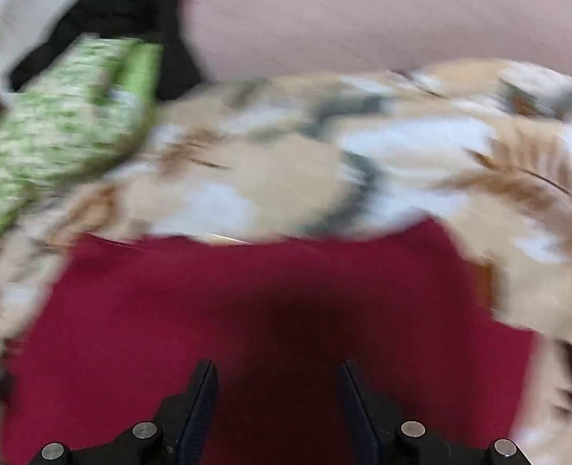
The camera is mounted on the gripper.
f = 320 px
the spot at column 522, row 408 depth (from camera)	0.12 m
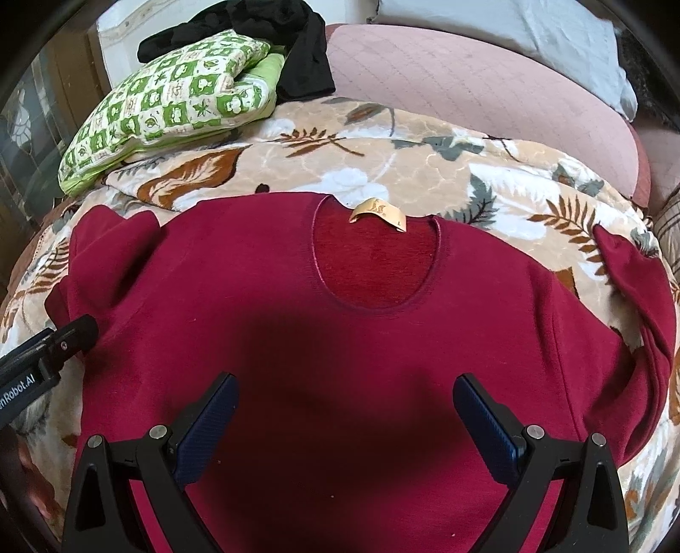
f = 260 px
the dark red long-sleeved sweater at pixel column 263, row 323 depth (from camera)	0.16 m
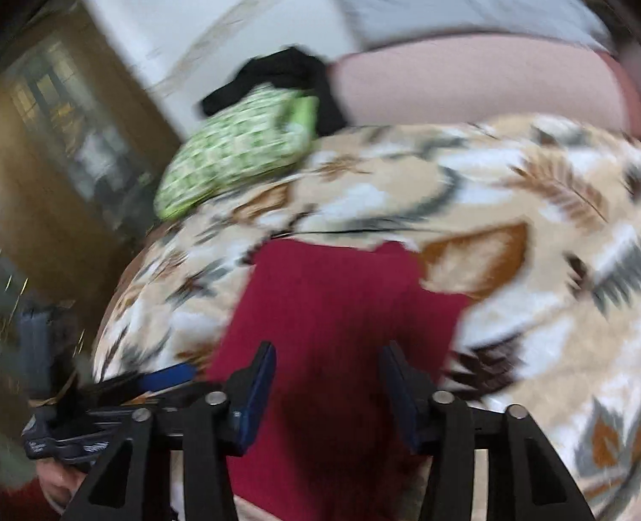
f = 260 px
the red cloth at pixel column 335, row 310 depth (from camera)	0.20 m
